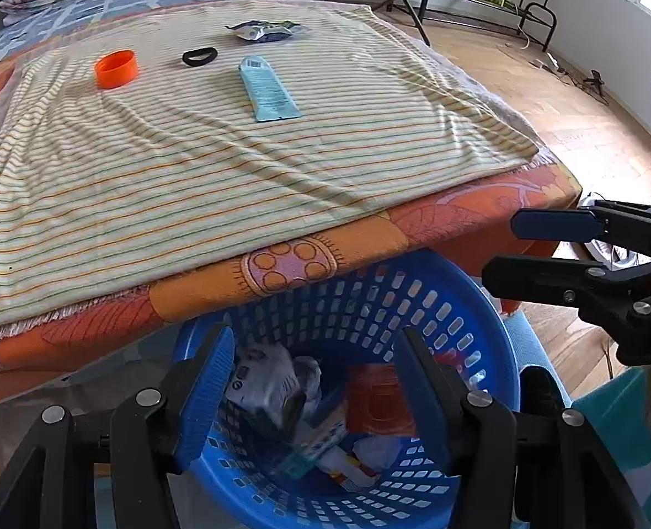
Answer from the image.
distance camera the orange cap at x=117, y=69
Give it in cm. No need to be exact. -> around 25 cm
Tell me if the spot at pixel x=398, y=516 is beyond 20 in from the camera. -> nope
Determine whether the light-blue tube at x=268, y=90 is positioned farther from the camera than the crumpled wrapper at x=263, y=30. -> nope
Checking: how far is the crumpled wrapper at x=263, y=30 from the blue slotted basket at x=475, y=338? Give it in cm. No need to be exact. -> around 41 cm
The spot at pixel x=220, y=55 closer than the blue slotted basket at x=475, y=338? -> nope
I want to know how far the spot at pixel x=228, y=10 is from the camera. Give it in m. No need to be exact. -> around 0.42 m
